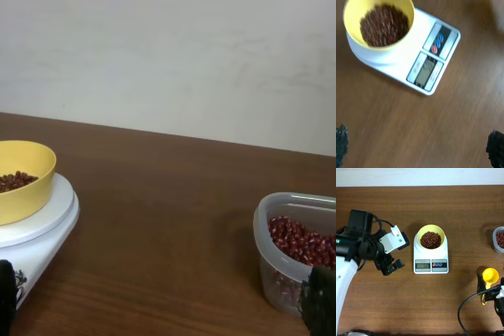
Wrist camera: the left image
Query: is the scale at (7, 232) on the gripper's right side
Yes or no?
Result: No
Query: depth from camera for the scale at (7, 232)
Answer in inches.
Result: About 11.8 in
